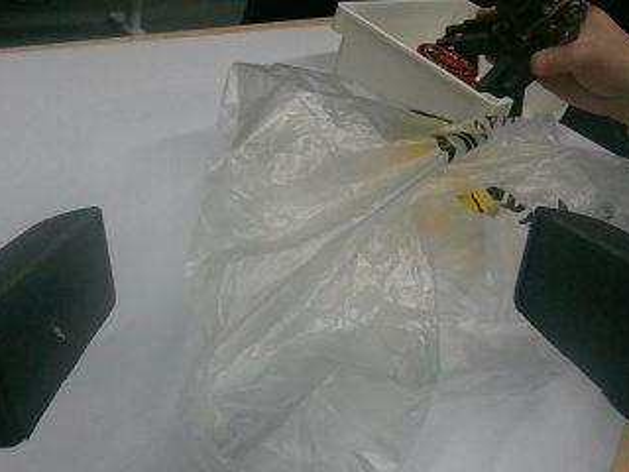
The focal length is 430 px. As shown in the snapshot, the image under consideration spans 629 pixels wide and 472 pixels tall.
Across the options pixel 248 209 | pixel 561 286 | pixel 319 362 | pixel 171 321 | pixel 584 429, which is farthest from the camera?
pixel 584 429

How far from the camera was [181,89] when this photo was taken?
38.7 cm

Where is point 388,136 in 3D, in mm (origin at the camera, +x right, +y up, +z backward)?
(36, 49, -215)

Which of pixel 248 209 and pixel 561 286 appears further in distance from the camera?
pixel 248 209

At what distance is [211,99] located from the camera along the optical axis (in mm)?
391

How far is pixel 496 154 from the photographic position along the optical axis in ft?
0.835

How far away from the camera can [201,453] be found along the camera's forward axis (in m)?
0.185

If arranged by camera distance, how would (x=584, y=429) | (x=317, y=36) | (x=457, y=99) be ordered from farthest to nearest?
(x=317, y=36) → (x=457, y=99) → (x=584, y=429)

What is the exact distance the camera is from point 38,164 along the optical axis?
0.269 m

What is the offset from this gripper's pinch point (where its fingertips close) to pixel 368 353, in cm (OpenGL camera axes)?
(2.2, -4.6, -4.5)

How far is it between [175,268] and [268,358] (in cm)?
12.7

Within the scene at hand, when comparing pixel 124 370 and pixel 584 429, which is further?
pixel 584 429

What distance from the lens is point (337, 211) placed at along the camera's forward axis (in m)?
0.188

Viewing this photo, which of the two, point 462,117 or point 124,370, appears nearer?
point 124,370

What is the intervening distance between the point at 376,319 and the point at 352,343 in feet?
0.051

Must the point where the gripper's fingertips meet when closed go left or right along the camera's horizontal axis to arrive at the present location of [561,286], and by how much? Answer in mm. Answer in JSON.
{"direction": "right", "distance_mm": 49}

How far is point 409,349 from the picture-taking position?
0.157 m

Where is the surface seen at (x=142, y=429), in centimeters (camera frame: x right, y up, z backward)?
(-7.7, -8.6, -18.4)

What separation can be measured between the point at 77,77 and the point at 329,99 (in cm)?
25.1

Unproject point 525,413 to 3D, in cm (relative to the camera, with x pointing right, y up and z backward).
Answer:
(12.5, -10.5, -26.0)

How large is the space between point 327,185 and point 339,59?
0.311 m

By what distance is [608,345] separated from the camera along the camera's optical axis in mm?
74

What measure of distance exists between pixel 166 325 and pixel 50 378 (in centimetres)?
16.4

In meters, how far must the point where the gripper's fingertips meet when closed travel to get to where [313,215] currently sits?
0.078

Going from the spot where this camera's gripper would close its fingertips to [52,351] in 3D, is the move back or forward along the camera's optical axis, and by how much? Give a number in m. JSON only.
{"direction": "back", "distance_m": 0.042}

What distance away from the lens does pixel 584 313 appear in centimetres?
7.8

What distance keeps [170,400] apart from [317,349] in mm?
91
